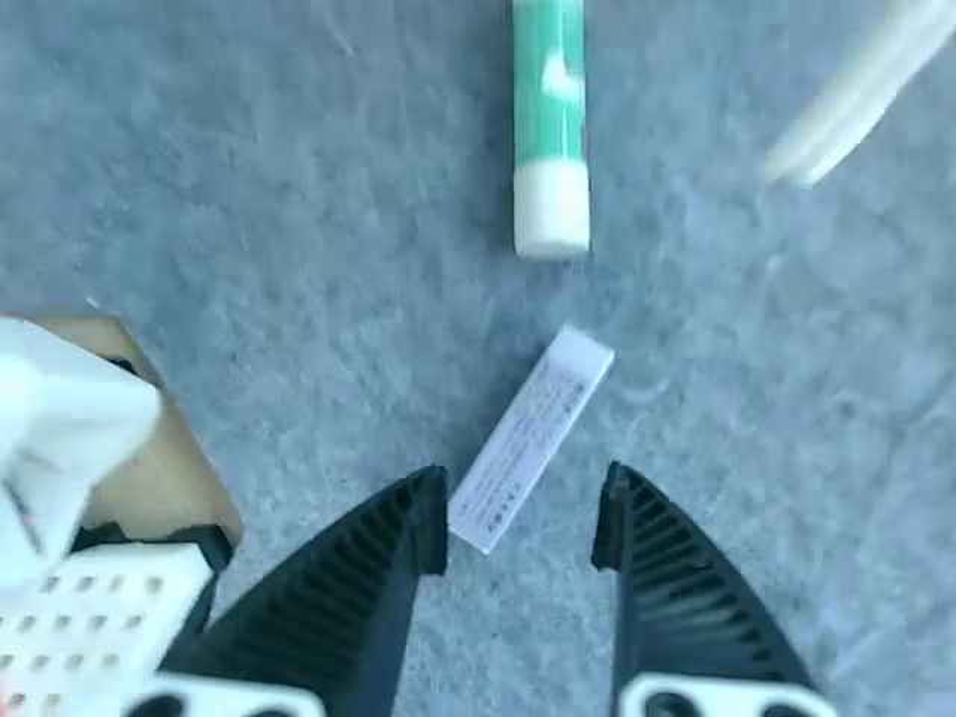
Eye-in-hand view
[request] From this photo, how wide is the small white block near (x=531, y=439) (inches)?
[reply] 0.6 inches.
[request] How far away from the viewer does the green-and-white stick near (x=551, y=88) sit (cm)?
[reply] 17.8 centimetres.
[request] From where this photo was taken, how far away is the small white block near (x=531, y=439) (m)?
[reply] 0.169 metres.
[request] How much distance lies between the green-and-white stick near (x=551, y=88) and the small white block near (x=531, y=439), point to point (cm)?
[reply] 9.2 centimetres.
